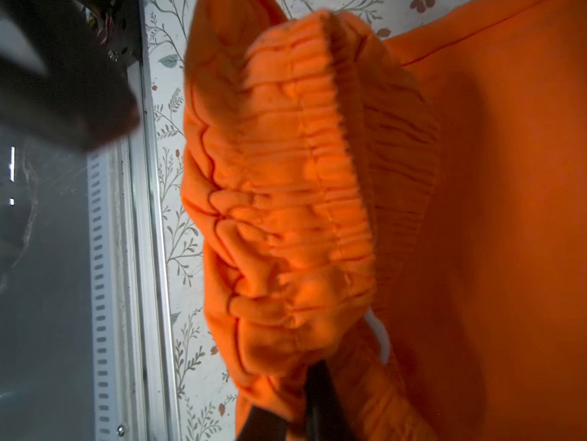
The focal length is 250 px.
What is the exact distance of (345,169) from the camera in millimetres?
65

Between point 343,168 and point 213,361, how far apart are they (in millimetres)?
227

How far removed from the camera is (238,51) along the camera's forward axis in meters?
0.069

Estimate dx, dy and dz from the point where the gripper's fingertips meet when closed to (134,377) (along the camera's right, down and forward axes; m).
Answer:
(-0.176, 0.109, 0.178)

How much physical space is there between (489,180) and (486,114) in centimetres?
3.3

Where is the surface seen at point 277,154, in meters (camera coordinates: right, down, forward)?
(-0.004, -0.017, 0.067)

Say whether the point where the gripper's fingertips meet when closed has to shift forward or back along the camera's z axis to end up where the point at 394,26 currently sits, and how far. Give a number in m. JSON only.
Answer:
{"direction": "forward", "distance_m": 0.072}

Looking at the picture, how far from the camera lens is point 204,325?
0.235m

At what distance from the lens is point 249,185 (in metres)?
0.069

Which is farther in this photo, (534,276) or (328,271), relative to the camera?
(534,276)

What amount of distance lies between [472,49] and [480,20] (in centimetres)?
1.4

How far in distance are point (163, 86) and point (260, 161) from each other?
11.13 inches

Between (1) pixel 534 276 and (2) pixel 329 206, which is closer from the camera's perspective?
(2) pixel 329 206

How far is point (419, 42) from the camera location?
0.147 metres

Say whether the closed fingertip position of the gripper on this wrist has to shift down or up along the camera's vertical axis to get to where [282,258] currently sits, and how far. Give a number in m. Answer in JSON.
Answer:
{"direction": "up", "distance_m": 0.039}

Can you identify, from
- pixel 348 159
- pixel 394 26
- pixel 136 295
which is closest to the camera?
pixel 348 159

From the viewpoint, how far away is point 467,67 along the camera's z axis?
13.1cm

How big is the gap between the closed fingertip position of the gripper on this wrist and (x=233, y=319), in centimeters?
3.9

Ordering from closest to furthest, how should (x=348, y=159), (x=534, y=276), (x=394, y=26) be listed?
1. (x=348, y=159)
2. (x=534, y=276)
3. (x=394, y=26)

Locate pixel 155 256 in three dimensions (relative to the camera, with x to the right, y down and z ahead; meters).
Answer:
(-0.148, 0.036, 0.270)

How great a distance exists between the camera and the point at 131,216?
293mm

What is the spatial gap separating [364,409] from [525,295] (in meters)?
0.093

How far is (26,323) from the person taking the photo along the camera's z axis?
1.280 ft

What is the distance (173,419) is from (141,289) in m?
0.125

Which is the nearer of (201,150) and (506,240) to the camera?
(201,150)

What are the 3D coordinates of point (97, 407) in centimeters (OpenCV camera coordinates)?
(-22.9, 20.3, 29.7)

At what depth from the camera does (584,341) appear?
103mm
